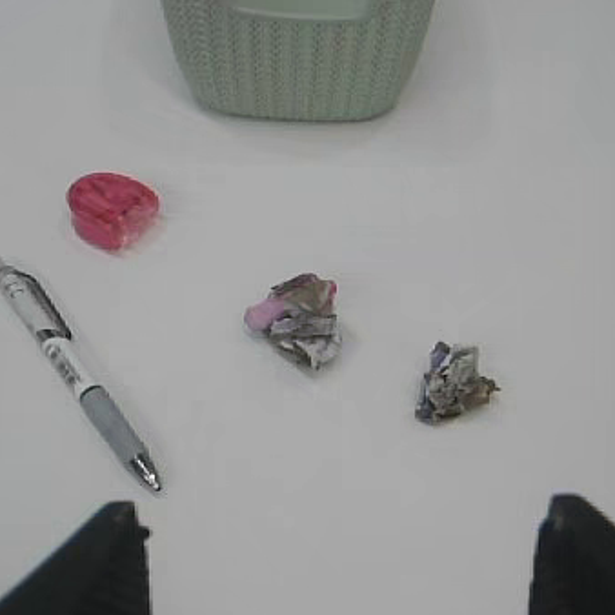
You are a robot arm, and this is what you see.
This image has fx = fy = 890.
Q: At what distance from the camera does the basket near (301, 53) appear?
Options: 107 cm | 70 cm | 46 cm | 30 cm
A: 46 cm
Q: State whether the basket appears left or right of the gripper.
Options: right | left
A: left
Q: In the image seen by the wrist camera, must the arm shift upward or downward to aim at the basket?
Options: down | up
A: up
